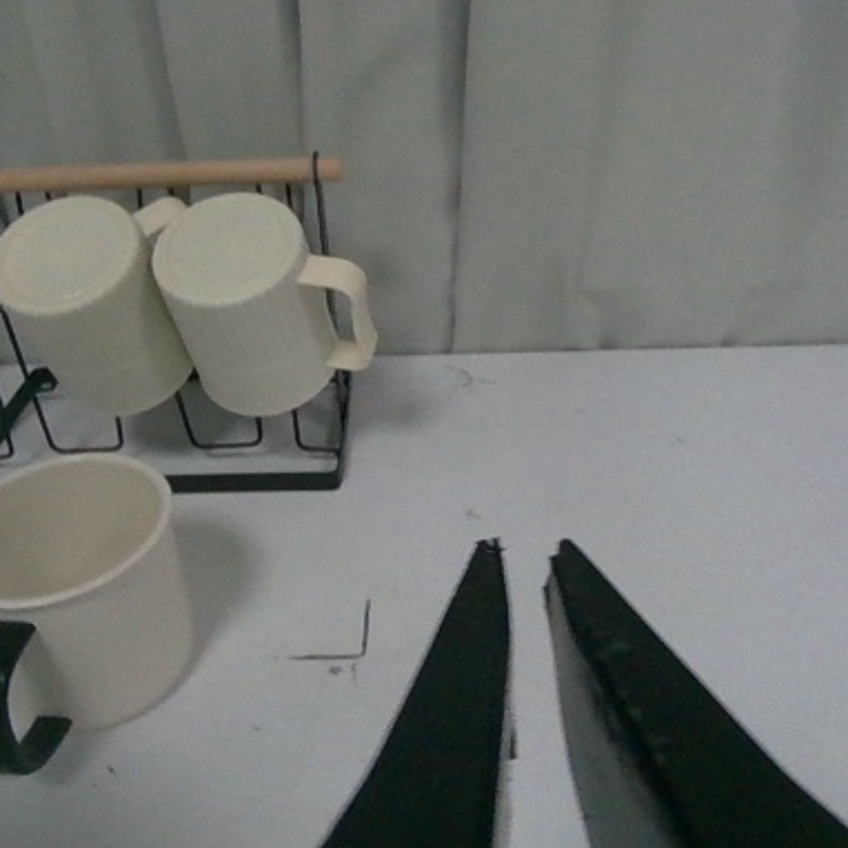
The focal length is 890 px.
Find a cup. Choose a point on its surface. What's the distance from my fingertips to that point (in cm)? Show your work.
Where the fingertips would meet: at (485, 557), depth: about 10.0 cm
Cup: at (56, 558), depth: about 41.6 cm
Ahead = object depth - fingertip depth = 41.6 - 10.0 = 31.6 cm
Right of the fingertips: about -17.8 cm
Down from the fingertips: about 7.2 cm
Total distance = sqrt(ahead^2 + right^2 + down^2) = sqrt(31.6^2 + (-17.8)^2 + 7.2^2) = 37.0 cm
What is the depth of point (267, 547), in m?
0.476
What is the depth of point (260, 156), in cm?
53.3
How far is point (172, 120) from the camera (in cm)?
53.1
